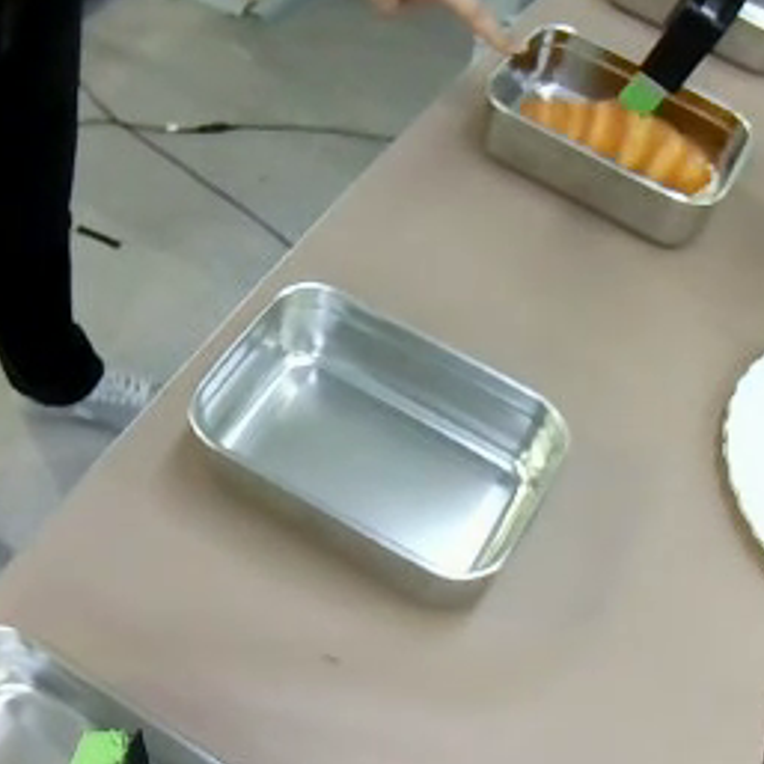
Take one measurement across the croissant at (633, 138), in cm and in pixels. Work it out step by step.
Physical size ≈ 12.9 cm
Edge pixels: (553, 98), (709, 177)
Size in the image = sqrt((709 - 553)^2 + (177 - 98)^2) = 175 px
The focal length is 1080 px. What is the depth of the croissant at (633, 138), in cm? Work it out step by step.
Distance = focal length * physical size / size in the image = 1080 * 12.9 / 175 = 79.6 cm
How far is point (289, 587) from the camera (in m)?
0.564
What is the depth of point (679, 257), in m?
0.735
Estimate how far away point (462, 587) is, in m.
0.534
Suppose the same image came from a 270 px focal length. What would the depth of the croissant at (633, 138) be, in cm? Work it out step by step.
Distance = focal length * physical size / size in the image = 270 * 12.9 / 175 = 19.9 cm
